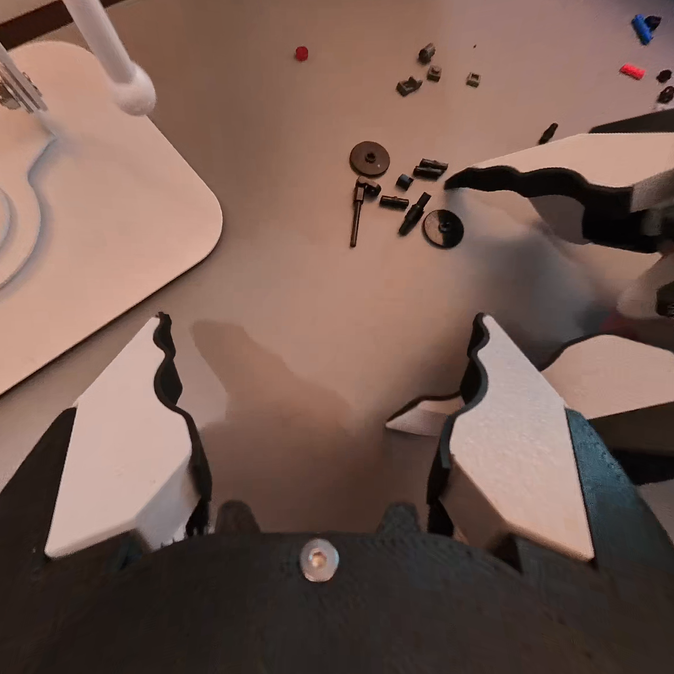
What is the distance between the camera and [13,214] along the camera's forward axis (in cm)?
14.8

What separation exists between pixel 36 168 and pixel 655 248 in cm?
30.0

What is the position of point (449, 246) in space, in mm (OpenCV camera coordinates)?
(64, -52, 187)

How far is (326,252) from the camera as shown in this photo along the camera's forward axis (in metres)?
0.18

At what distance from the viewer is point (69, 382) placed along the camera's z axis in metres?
0.14

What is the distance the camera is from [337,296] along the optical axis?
0.17 m

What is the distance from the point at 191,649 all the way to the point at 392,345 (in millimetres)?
142

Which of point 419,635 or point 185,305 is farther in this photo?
point 185,305

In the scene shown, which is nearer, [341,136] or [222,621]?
[222,621]

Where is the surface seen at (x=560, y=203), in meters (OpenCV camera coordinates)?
(0.109, -0.065, 0.162)

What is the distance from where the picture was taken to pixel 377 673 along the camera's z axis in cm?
3.9

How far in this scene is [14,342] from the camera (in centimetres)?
13.9

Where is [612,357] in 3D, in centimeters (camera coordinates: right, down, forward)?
(8.6, 0.6, 10.5)

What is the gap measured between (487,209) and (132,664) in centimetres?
23.0

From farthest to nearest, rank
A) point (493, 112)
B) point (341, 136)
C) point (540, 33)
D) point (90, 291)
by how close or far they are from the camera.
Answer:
point (540, 33)
point (493, 112)
point (341, 136)
point (90, 291)

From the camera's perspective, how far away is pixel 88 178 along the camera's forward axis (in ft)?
0.53

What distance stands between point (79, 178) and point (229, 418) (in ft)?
0.49

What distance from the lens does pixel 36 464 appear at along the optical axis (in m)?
0.06

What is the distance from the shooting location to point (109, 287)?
0.497 ft

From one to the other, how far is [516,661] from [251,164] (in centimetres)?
21.2

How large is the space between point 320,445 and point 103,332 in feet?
0.39

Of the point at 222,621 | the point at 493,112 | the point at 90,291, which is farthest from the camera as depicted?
the point at 493,112
